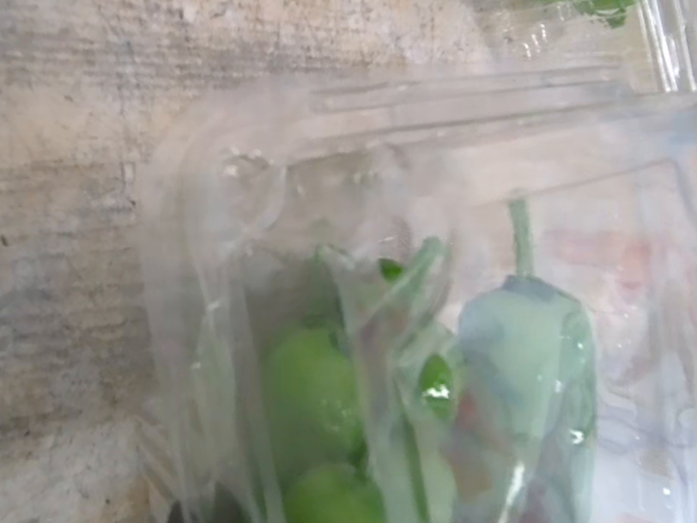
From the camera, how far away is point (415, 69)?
0.179 metres

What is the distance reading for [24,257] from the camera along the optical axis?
107 millimetres

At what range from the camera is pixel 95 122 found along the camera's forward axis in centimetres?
11.4

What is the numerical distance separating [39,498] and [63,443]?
0.038 feet

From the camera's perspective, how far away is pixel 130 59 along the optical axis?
0.117 meters

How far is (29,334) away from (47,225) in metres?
0.022

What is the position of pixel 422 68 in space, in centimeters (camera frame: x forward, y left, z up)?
(18.2, -2.1, 5.5)

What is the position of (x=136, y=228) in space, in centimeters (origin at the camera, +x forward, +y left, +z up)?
(12.3, 4.8, 0.7)

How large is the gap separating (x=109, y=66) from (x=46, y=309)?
51 millimetres

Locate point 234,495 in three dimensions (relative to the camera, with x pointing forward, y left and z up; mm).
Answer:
(96, 19, -36)

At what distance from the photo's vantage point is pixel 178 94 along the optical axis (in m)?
0.127

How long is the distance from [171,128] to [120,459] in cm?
7.2

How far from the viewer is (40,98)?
105 millimetres

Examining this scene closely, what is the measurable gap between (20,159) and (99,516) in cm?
7.7

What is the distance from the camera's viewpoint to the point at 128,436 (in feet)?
0.422

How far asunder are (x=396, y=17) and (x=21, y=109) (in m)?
0.112

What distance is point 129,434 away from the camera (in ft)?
0.423

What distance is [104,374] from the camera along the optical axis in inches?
4.83
